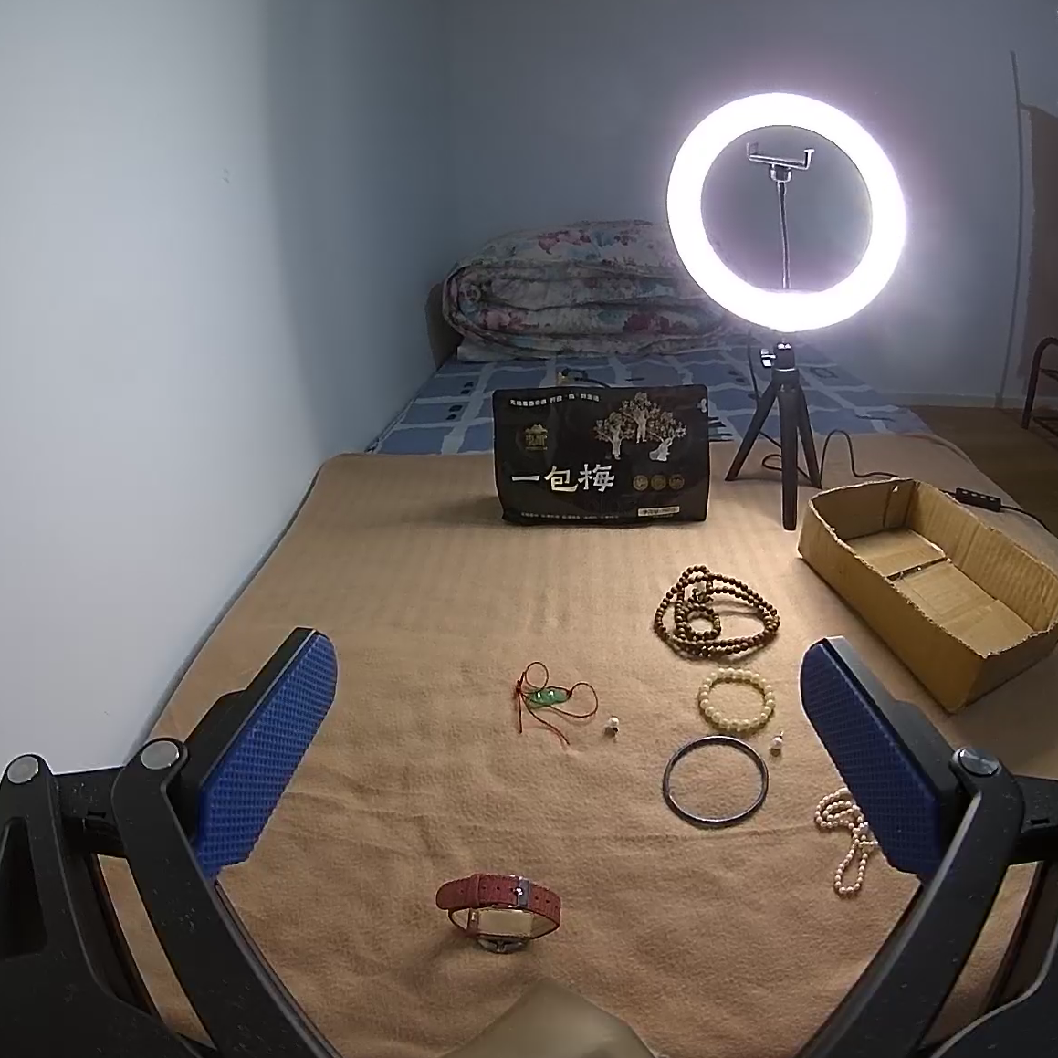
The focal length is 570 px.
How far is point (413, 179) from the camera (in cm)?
112.4
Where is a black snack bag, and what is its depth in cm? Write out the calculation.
Position in the image: (578, 455)
Opposite edges: (495, 454), (709, 453)
Apparent span = √((709 - 495)² + (454 - 453)²) = 214 px
Real span ≈ 23.5 cm
Depth = focal length · real span / apparent span = 570 · 23.5 / 214 = 62.6 cm
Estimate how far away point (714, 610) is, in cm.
48.5
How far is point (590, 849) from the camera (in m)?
0.290
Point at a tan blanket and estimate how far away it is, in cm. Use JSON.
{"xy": [725, 946], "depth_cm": 21.9}
